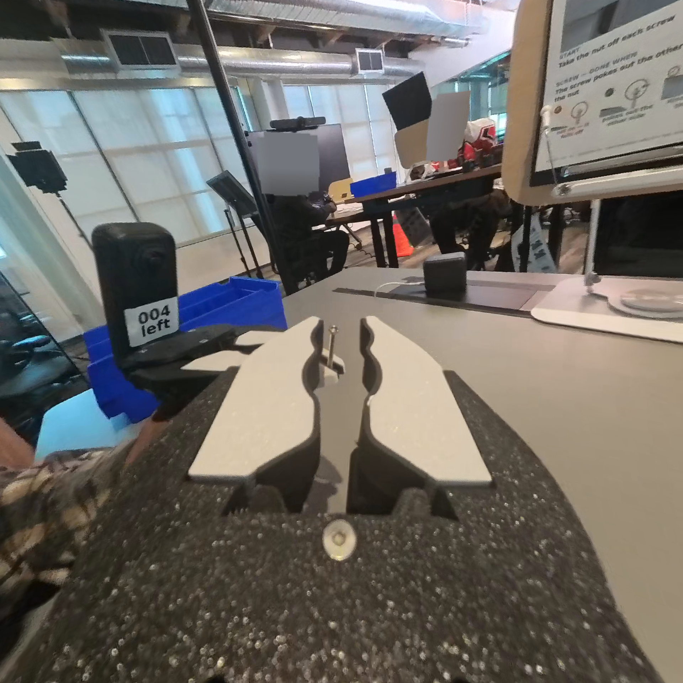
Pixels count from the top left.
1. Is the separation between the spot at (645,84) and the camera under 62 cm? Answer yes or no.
yes
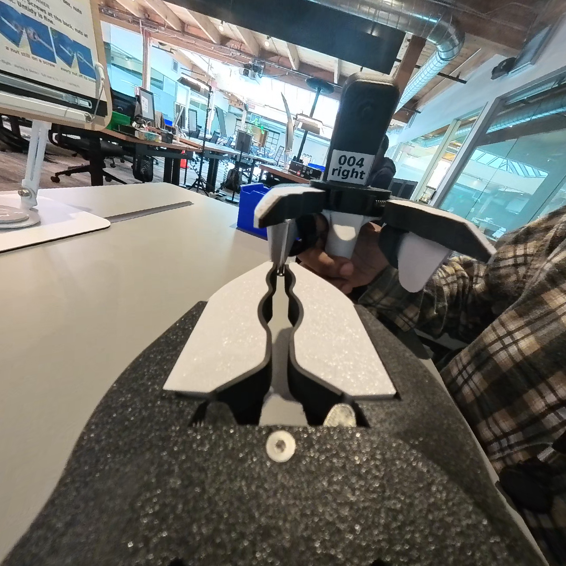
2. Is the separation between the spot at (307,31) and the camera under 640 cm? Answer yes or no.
yes
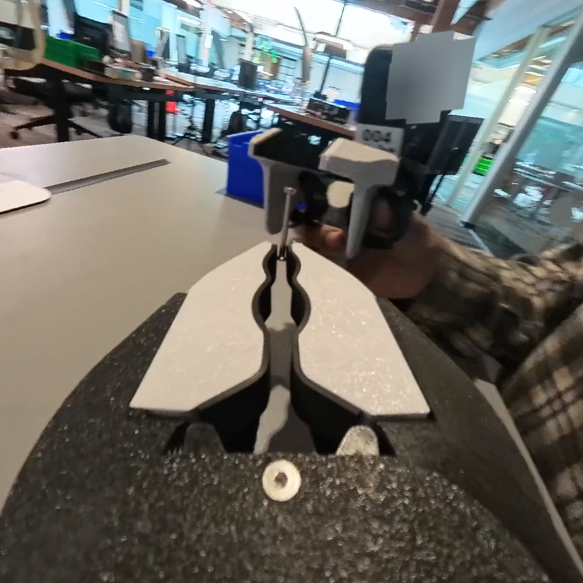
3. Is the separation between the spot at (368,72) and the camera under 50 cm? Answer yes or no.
yes
